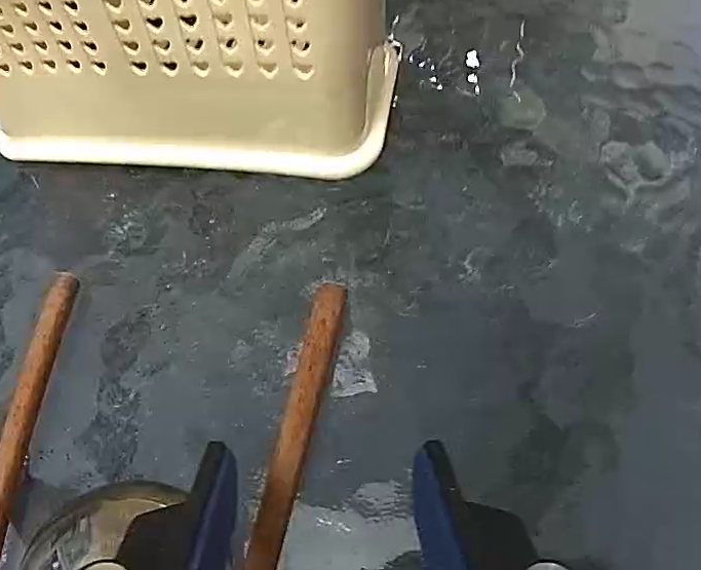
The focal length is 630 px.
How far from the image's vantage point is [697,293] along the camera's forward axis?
0.504ft

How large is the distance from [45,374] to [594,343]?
0.453 ft

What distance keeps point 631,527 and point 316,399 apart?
7.8 cm

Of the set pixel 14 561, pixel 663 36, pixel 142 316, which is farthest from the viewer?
pixel 663 36

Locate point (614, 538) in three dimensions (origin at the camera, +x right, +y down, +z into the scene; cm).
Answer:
(5.9, 5.6, 12.4)

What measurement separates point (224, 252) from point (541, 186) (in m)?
0.09

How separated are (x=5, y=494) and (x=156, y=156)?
10.6 cm

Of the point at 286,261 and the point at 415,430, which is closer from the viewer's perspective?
the point at 415,430

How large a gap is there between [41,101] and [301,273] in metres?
0.10

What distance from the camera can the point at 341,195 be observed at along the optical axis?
0.577ft

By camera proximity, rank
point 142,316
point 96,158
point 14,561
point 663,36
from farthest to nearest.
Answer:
point 663,36
point 96,158
point 142,316
point 14,561

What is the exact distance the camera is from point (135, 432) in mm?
143

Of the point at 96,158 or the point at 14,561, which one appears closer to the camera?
the point at 14,561

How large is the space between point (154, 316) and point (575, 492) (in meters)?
0.11

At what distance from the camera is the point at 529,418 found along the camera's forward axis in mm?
140

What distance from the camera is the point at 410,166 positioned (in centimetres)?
18.0

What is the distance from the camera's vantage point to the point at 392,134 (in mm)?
187

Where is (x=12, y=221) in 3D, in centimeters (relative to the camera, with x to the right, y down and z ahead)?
(-10.7, -2.1, 18.0)

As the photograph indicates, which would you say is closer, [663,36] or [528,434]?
[528,434]

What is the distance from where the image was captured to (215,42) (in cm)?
14.2

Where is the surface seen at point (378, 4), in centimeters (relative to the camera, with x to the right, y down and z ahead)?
(0.8, -7.1, 15.0)

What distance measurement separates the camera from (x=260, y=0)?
130 millimetres

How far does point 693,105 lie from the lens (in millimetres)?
191
